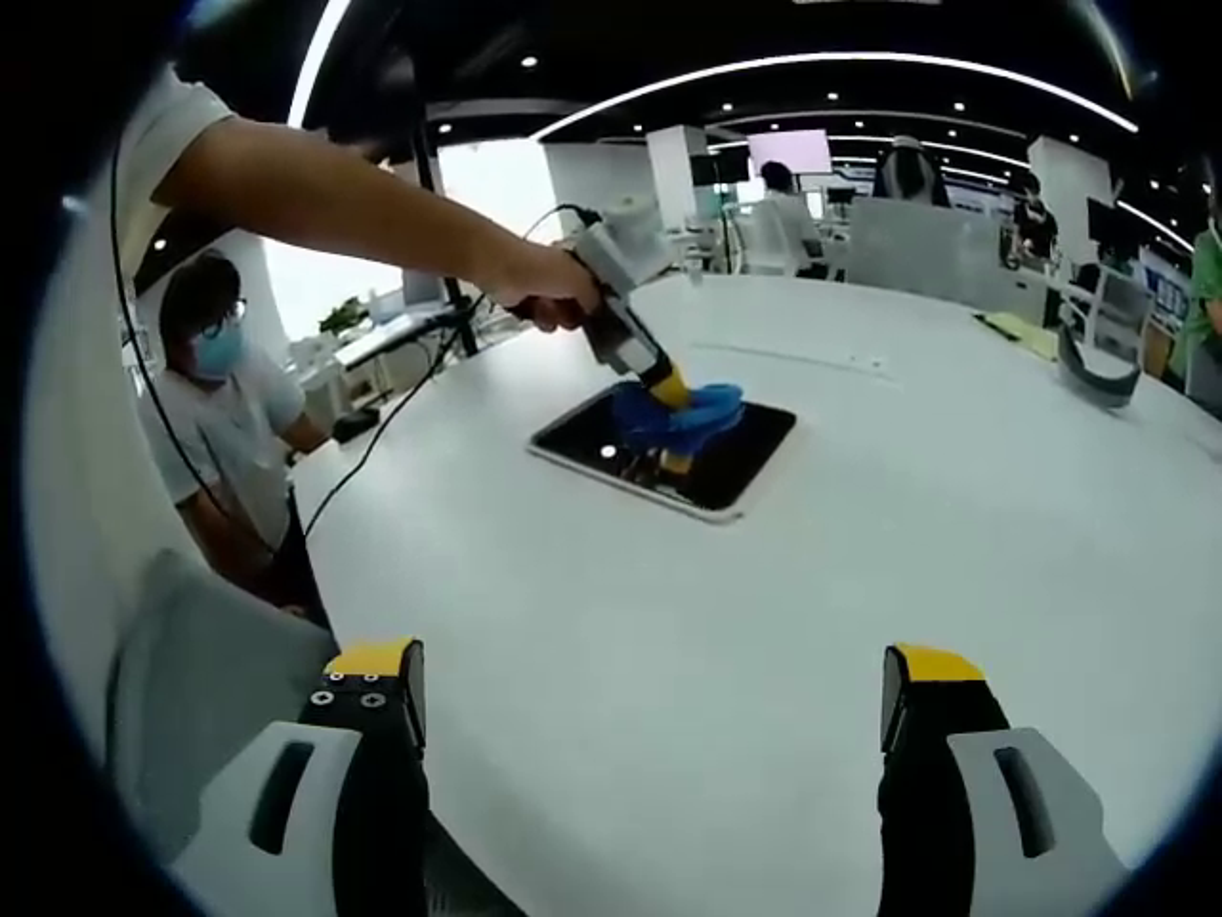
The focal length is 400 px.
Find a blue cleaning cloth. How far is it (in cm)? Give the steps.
Location: (646, 425)
Opposite edges: (615, 418), (737, 420)
Size in pixels = √((737 − 615)² + (420 − 418)²) = 122 px
Real size ≈ 11.1 cm
Depth = focal length × real size / size in pixels = 400 × 11.1 / 122 = 36.4 cm
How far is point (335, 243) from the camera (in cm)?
19.3
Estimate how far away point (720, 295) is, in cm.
87.3
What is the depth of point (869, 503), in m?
0.252
